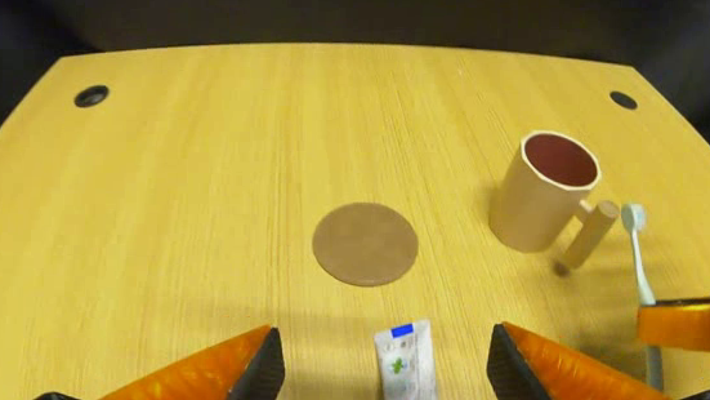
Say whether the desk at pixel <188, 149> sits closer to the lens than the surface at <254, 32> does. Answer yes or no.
Yes

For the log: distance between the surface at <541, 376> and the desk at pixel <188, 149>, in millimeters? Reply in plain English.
Straight-line distance, the surface at <541, 376> to the desk at pixel <188, 149>: 417 mm.

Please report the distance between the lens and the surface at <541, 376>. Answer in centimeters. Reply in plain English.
The z-distance from the camera to the surface at <541, 376> is 10.6 cm.

